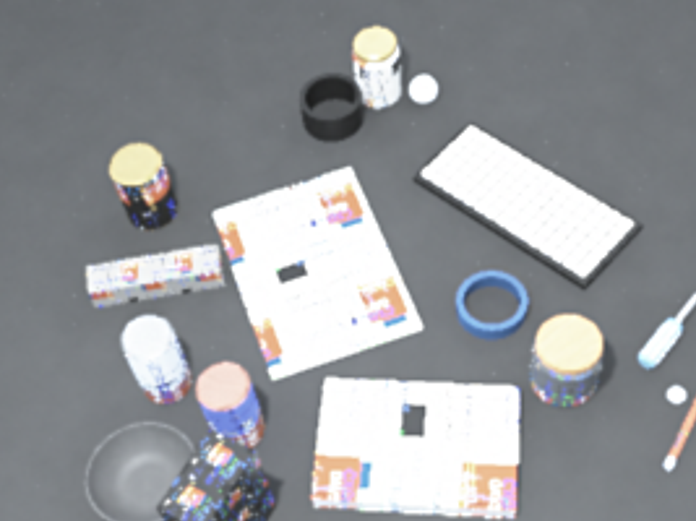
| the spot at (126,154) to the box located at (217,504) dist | 0.58 m. |
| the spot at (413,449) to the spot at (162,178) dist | 0.52 m. |
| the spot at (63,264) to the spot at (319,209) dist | 0.37 m. |
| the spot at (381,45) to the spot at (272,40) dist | 0.25 m. |
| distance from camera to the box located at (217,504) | 1.21 m. |
